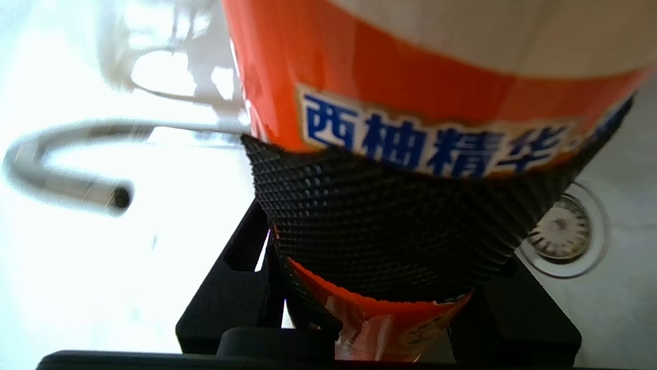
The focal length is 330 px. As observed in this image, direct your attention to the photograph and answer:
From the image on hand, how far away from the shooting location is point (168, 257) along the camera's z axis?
58.8 centimetres

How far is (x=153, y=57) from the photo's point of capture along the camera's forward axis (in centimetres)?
40.3

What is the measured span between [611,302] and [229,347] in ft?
1.343

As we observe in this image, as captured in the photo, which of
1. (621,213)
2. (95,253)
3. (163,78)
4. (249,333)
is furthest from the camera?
(95,253)

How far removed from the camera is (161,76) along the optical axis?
1.365 feet

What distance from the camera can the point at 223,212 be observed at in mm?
556

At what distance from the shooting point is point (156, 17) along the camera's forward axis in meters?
0.380

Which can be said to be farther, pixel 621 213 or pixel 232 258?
pixel 621 213

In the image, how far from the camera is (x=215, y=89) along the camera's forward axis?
0.437m

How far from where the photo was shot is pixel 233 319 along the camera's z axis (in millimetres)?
75

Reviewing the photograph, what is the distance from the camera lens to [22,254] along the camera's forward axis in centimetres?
52.4

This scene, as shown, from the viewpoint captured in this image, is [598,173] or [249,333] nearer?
[249,333]

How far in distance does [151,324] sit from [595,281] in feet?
2.431

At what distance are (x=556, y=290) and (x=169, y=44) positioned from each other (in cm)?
53.9

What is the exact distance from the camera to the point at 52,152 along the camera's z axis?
0.293 m

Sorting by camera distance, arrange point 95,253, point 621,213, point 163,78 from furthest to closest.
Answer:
1. point 95,253
2. point 163,78
3. point 621,213

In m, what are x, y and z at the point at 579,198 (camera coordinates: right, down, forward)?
(0.273, 0.010, 0.360)

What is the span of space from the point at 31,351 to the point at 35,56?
1.937ft

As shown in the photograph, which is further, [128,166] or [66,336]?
[66,336]

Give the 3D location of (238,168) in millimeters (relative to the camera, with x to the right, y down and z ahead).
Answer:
(-138, -31, 513)

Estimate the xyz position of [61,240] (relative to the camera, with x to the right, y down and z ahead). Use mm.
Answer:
(-422, 81, 524)

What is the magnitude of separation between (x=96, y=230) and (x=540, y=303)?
614 millimetres

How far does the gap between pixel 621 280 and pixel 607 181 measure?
3.84 inches
